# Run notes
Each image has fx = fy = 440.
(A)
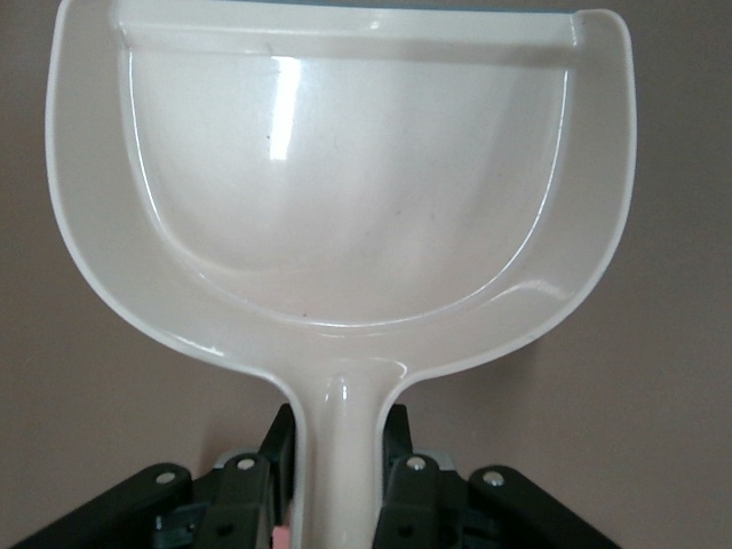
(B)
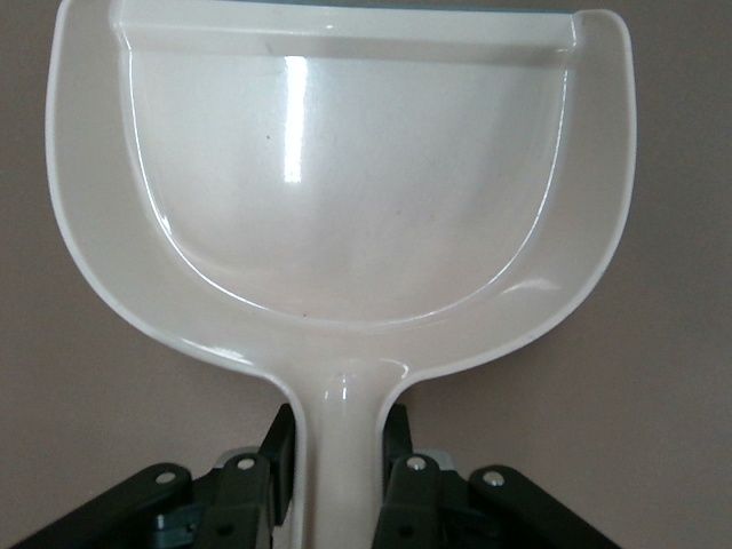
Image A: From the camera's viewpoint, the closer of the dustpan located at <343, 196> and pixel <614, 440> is the dustpan located at <343, 196>.
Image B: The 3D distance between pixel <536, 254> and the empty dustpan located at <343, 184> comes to 0.099 meters.
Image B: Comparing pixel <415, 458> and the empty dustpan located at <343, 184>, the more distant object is the empty dustpan located at <343, 184>.
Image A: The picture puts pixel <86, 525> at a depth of 0.093 meters.
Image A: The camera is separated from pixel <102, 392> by 0.362 meters.
